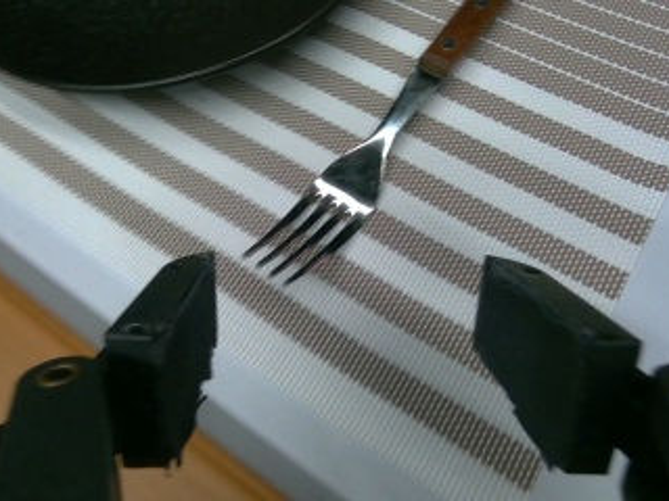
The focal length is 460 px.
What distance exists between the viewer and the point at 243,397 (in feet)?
0.482

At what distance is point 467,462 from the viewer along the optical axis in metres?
0.140

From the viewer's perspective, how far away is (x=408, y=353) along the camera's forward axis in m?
0.151

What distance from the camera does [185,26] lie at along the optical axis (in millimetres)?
189

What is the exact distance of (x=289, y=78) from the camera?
19.2cm

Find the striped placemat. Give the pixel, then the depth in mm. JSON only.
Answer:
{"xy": [529, 197], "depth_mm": 171}

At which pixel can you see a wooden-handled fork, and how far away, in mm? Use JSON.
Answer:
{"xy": [368, 161], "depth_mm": 176}

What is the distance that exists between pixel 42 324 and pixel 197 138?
0.091 m

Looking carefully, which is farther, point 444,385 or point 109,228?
point 109,228

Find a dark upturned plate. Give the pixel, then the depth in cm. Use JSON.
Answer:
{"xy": [120, 36], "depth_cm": 18.8}

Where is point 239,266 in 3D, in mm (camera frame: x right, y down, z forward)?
(-35, 6, 163)

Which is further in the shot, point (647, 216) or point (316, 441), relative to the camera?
point (647, 216)

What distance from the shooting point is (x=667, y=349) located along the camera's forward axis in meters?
0.150

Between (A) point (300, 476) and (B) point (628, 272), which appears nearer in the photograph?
(A) point (300, 476)

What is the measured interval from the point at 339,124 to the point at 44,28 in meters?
0.135

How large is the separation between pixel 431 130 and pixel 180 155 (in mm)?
101

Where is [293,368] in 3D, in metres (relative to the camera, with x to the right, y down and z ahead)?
(-0.014, 0.039, 0.150)

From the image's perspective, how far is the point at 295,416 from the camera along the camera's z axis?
14.5 cm

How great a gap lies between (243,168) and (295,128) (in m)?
0.027

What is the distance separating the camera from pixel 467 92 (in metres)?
0.188
